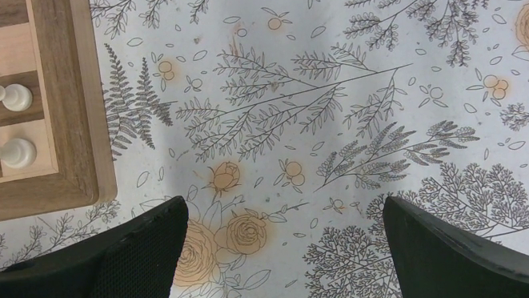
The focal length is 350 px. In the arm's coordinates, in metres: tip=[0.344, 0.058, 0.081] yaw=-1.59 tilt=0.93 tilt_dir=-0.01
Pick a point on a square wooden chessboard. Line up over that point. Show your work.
Square wooden chessboard: pixel (19, 31)
Where the gripper would land: (290, 197)
Offset right in the picture ≈ -0.162 m
Offset up in the picture ≈ 0.103 m
Picture right, in the arm's axes = (cos(yaw), sin(yaw)) = (cos(-1.59), sin(-1.59)) = (-0.019, -1.000)
Picture up, in the arm's axes = (-sin(yaw), cos(yaw)) = (1.000, -0.019)
Move = offset right × picture right + offset up × picture up = -0.162 × (-0.019, -1.000) + 0.103 × (1.000, -0.019) = (0.106, 0.160) m
New position = tip + move = (0.344, 0.058) + (0.106, 0.160) = (0.450, 0.218) m
Length of the move = √(0.106² + 0.160²) = 0.192 m
Lined up before moving (within 0.02 m)? 0.192 ≥ 0.02, so no
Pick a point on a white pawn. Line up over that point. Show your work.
White pawn: pixel (14, 94)
Where the gripper would land: (290, 197)
Offset right in the picture ≈ -0.159 m
Offset up in the picture ≈ 0.062 m
Picture right, in the arm's axes = (cos(yaw), sin(yaw)) = (cos(-1.59), sin(-1.59)) = (-0.019, -1.000)
Picture up, in the arm's axes = (-sin(yaw), cos(yaw)) = (1.000, -0.019)
Move = offset right × picture right + offset up × picture up = -0.159 × (-0.019, -1.000) + 0.062 × (1.000, -0.019) = (0.065, 0.158) m
New position = tip + move = (0.344, 0.058) + (0.065, 0.158) = (0.409, 0.216) m
Length of the move = √(0.065² + 0.158²) = 0.171 m
Lined up before moving (within 0.02 m)? 0.171 ≥ 0.02, so no
